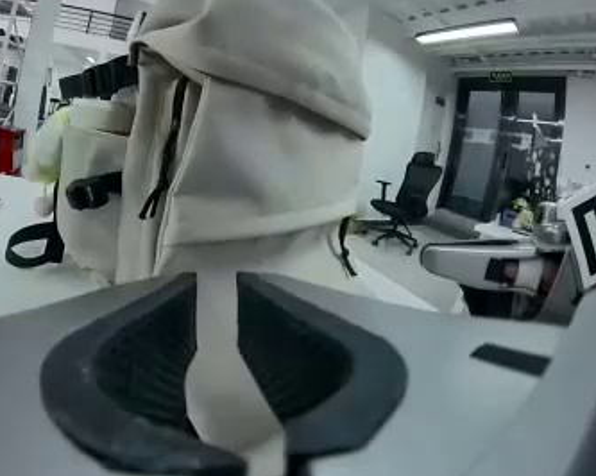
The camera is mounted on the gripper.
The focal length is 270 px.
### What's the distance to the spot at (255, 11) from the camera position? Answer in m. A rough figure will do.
0.16 m

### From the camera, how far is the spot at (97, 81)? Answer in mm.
173 mm

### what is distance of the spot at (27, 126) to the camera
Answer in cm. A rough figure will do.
177 cm

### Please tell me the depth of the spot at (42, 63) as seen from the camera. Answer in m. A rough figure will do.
1.56 m

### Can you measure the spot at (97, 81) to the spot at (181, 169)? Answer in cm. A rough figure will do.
13 cm

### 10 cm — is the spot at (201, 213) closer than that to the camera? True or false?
False

